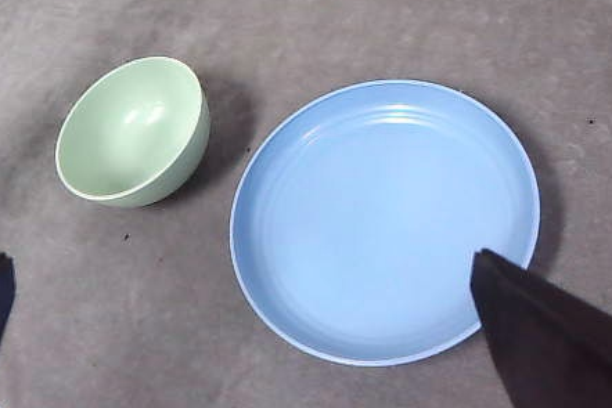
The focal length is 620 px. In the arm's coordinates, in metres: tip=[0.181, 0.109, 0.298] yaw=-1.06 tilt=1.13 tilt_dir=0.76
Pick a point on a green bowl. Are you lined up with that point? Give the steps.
Green bowl: at (135, 136)
Going straight down, the gripper lands: below the picture
Error right in the picture ~ -0.226 m
Error up in the picture ~ 0.285 m
Picture right, in the arm's axes = (cos(yaw), sin(yaw)) = (cos(-1.06), sin(-1.06)) = (0.489, -0.872)
Picture up, in the arm's axes = (-sin(yaw), cos(yaw)) = (0.872, 0.489)
Move = error right * picture right + error up * picture up = -0.226 * (0.489, -0.872) + 0.285 * (0.872, 0.489) = (0.138, 0.336) m
New position = tip + move = (0.181, 0.109) + (0.138, 0.336) = (0.319, 0.445) m
Distance to move = sqrt(0.138**2 + 0.336**2) = 0.363 m
Lined up (within 0.02 m)? 0.363 >= 0.02, so no
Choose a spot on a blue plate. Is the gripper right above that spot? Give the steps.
Blue plate: at (367, 199)
Going straight down, the gripper lands: below the picture
Error right in the picture ~ -0.035 m
Error up in the picture ~ 0.178 m
Picture right, in the arm's axes = (cos(yaw), sin(yaw)) = (cos(-1.06), sin(-1.06)) = (0.489, -0.872)
Picture up, in the arm's axes = (-sin(yaw), cos(yaw)) = (0.872, 0.489)
Move = error right * picture right + error up * picture up = -0.035 * (0.489, -0.872) + 0.178 * (0.872, 0.489) = (0.138, 0.118) m
New position = tip + move = (0.181, 0.109) + (0.138, 0.118) = (0.319, 0.227) m
Distance to move = sqrt(0.138**2 + 0.118**2) = 0.182 m
Lined up (within 0.02 m)? 0.182 >= 0.02, so no
